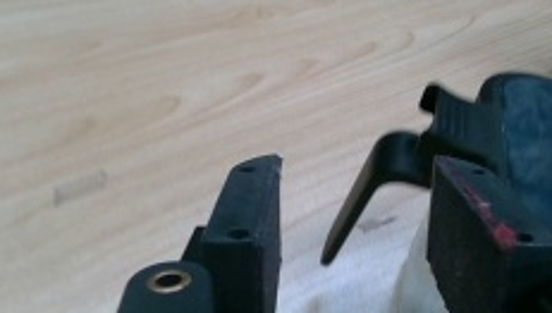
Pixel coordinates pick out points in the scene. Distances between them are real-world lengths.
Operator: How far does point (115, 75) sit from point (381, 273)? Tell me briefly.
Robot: The distance from point (381, 273) to point (115, 75) is 16.9 cm.
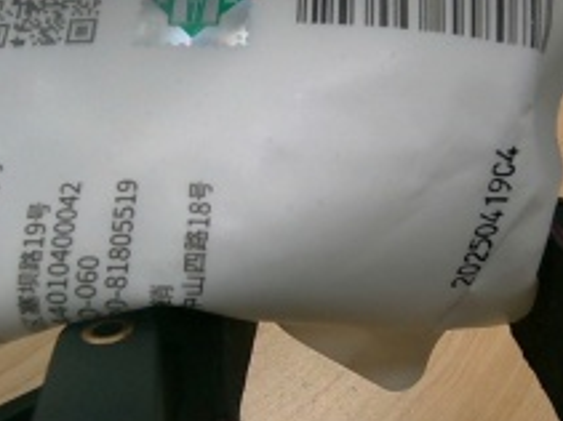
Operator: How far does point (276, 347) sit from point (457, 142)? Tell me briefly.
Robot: The distance from point (457, 142) to point (276, 347) is 16.6 cm.
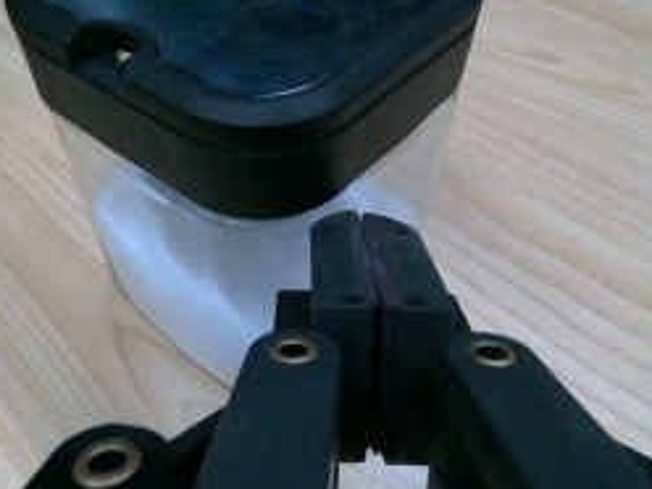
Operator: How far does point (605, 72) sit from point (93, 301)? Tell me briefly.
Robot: The distance from point (93, 301) to point (605, 72) is 23.3 cm.
